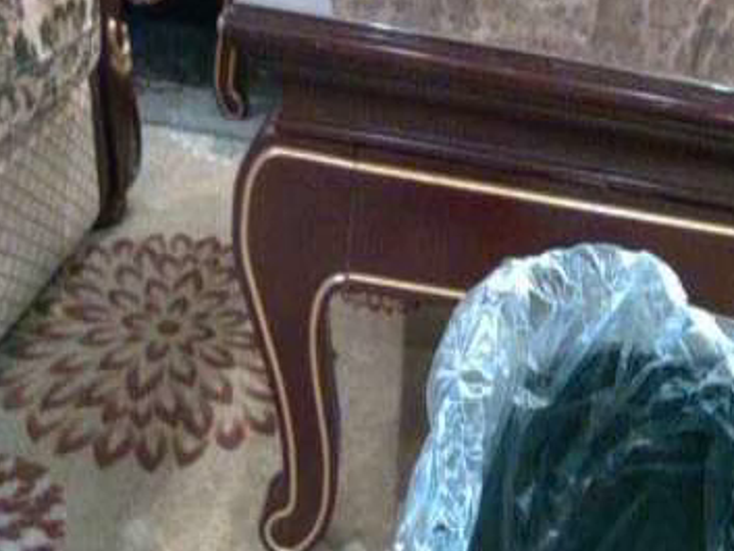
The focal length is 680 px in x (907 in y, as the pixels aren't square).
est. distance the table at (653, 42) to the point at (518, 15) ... 14 cm
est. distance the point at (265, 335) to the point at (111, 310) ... 57 cm
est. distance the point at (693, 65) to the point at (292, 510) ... 57 cm
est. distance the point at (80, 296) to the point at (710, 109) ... 104 cm
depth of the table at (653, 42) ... 70 cm
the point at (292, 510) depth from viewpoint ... 82 cm
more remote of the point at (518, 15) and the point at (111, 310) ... The point at (111, 310)
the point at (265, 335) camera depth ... 74 cm
